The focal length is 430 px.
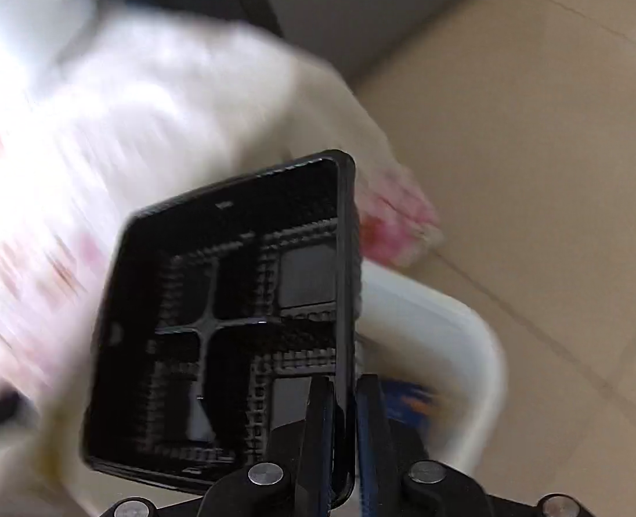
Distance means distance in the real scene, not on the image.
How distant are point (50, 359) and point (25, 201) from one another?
0.136 meters

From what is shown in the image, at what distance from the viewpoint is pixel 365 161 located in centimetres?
32.4

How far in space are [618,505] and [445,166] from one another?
1.620ft

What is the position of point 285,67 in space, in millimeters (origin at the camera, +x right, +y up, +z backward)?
(-21, 119, -251)

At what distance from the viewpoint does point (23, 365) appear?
0.203m

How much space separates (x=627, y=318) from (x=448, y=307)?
0.378 metres

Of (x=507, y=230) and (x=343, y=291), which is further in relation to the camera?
(x=507, y=230)

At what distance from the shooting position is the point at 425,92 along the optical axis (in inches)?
24.45

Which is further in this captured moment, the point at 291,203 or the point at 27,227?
the point at 27,227

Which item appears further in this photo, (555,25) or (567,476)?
(555,25)

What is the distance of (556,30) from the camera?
64.0 cm

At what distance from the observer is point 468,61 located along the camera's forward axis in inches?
24.92

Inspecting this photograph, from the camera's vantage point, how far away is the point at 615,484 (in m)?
0.358

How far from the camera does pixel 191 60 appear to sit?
27.8cm

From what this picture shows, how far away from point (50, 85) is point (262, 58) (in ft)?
0.762

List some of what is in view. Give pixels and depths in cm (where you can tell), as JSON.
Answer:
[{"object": "white plastic bin", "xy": [480, 362], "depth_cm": 21.5}, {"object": "beige tiled floor", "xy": [602, 171], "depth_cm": 51.5}, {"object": "black plastic four-compartment tray", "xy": [225, 322]}]

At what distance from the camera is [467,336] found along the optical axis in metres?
0.218

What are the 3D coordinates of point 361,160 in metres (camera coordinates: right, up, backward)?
(0.032, 0.074, -0.319)
